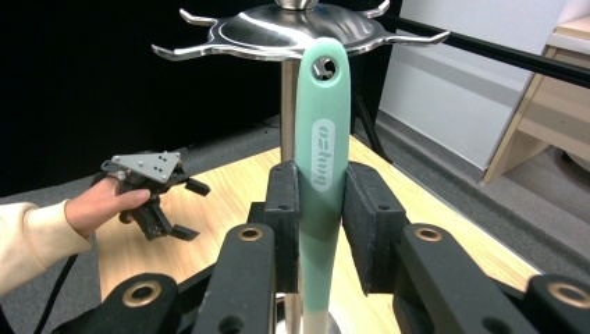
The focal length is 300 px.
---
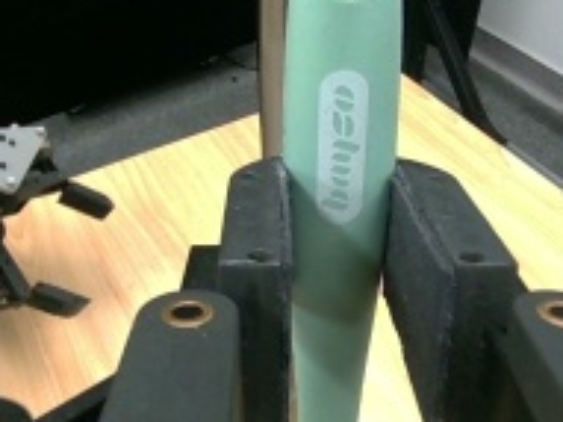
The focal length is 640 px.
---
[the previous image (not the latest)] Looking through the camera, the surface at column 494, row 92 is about 4 ft away.
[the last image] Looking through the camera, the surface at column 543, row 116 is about 6 ft away.
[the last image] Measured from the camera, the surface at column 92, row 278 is 2 ft away.
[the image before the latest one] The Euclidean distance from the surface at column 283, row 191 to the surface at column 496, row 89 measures 5 ft.
